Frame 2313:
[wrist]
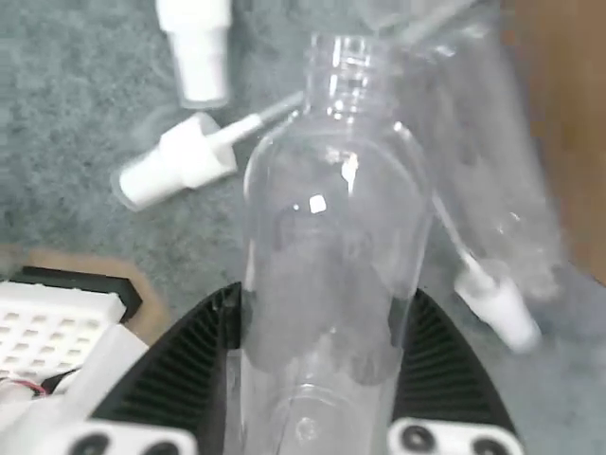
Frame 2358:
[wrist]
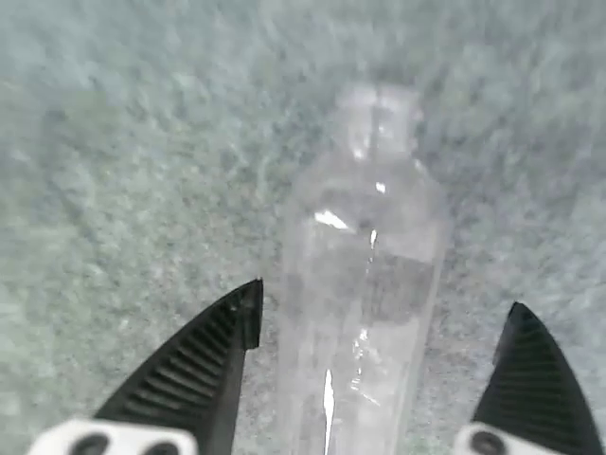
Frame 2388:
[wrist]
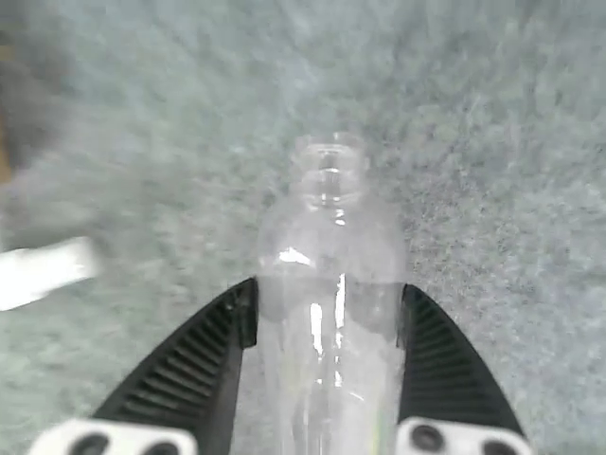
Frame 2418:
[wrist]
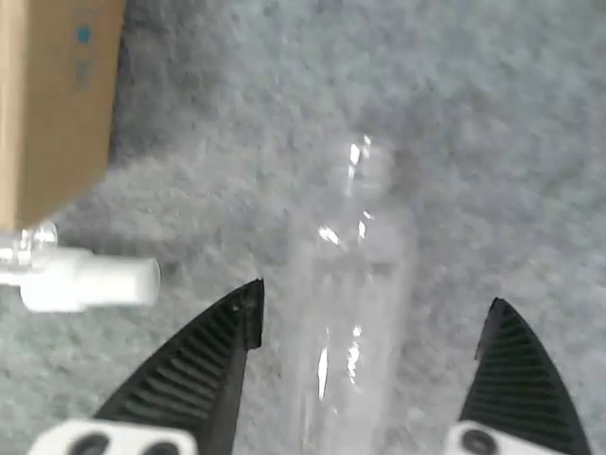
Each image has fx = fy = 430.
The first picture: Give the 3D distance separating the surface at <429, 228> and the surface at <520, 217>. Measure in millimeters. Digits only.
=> 40
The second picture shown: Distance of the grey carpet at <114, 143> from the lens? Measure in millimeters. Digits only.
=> 125
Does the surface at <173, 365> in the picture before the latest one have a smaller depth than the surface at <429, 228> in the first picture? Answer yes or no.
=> yes
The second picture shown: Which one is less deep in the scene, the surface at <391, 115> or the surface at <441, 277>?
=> surface at <391, 115>
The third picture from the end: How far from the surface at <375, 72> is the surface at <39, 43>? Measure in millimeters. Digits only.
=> 90
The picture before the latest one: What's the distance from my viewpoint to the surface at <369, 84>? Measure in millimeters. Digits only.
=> 165
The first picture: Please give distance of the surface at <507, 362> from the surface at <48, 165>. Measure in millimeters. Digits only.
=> 231
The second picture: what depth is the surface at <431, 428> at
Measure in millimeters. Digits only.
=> 172
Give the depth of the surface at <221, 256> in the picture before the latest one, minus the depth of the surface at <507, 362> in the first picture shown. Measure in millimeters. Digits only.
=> -35
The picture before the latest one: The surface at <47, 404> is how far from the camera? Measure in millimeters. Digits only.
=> 211
